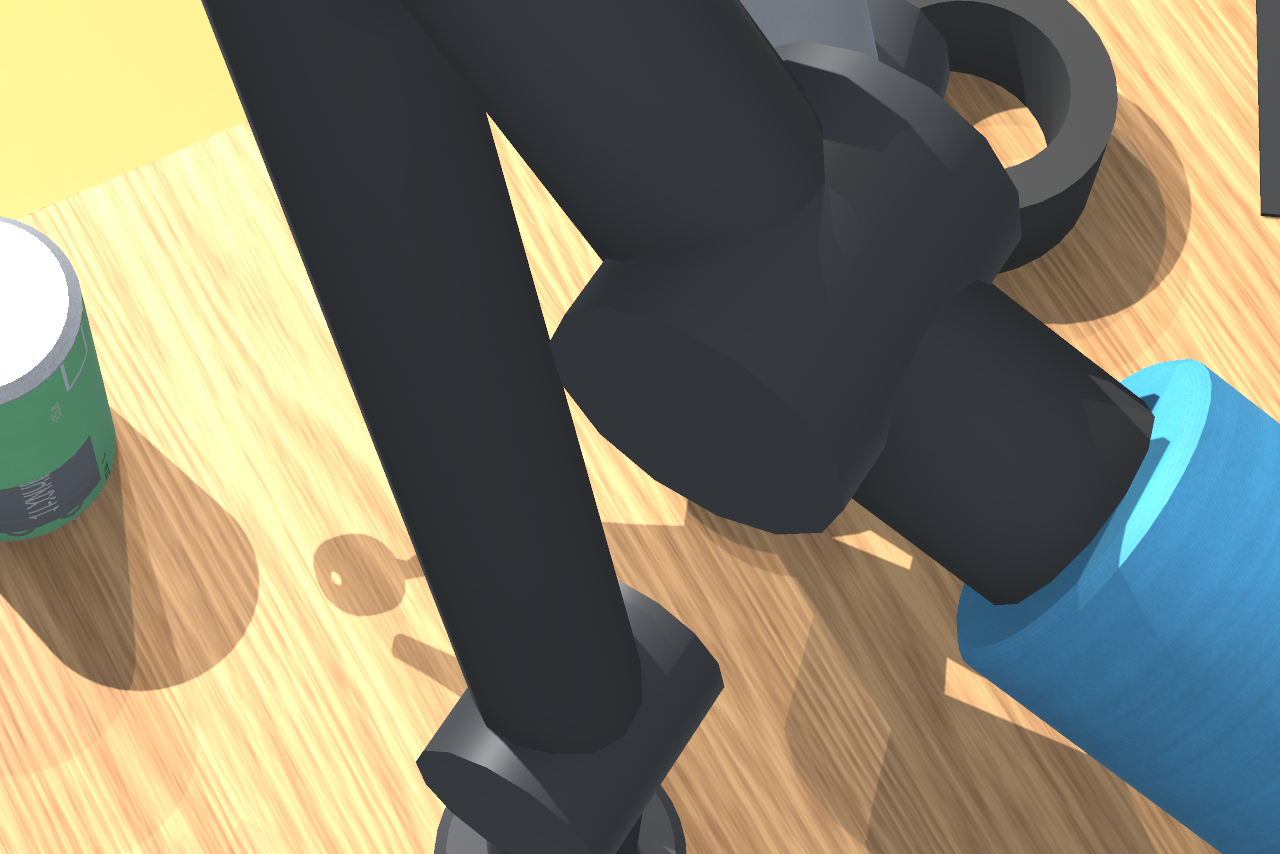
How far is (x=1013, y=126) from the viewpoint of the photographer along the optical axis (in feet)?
3.771

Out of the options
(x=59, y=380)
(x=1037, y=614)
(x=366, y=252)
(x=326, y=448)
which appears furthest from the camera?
(x=326, y=448)

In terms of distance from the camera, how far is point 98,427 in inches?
40.38

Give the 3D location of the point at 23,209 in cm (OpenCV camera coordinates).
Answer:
(-37.7, -13.3, 180.2)

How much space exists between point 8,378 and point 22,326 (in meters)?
0.019

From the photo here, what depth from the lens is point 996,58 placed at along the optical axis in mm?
1144

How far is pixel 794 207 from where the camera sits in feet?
1.741

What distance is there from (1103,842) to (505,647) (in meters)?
0.321

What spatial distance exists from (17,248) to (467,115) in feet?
1.295

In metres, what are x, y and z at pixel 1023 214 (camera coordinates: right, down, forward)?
(0.141, -0.078, 1.082)

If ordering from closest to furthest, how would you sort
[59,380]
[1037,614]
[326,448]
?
[1037,614]
[59,380]
[326,448]

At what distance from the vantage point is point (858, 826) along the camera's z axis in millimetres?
1017

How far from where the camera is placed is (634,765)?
84.2 centimetres

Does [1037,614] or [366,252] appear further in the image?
[366,252]

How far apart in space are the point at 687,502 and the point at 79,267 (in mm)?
245

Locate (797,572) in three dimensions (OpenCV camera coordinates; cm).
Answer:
(5.7, 5.2, 105.9)

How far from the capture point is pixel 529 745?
828 millimetres

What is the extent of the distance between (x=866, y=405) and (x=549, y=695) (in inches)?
11.36

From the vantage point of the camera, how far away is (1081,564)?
1.791 ft

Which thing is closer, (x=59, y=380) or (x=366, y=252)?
(x=366, y=252)

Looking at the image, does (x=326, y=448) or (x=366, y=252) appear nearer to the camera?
(x=366, y=252)

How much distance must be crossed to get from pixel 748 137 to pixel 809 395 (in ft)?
0.155

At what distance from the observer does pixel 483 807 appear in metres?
0.857
